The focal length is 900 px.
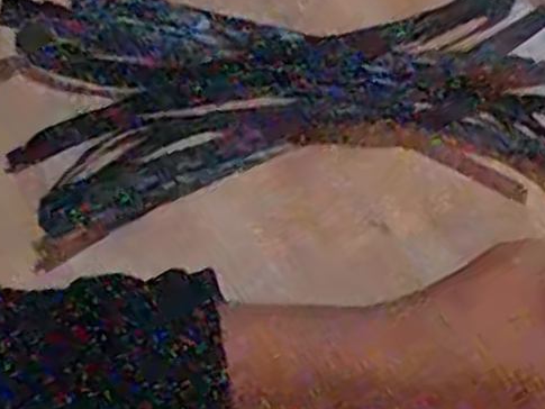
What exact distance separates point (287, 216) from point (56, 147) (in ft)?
0.427

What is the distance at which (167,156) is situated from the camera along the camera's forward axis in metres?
0.483

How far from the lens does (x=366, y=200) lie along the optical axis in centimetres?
48.4

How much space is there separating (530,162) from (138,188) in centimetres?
21.1

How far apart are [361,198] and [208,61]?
116mm

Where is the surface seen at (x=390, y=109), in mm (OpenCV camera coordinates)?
(66, -53, 501)

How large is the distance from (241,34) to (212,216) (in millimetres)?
114

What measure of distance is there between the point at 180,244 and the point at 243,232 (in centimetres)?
3.4

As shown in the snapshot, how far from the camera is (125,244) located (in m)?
0.460

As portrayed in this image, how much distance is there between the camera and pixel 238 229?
1.549 ft

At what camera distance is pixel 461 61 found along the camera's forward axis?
1.674 feet

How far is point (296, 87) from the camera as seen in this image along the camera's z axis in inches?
19.83

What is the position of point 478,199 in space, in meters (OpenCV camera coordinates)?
(0.111, -0.003, 0.484)

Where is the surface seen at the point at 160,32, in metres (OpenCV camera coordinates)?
(-0.064, -0.098, 0.506)

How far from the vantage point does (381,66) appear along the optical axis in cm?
51.1

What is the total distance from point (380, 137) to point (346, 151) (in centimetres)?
2.0

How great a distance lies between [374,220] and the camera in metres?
0.482

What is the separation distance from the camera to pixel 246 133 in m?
0.491
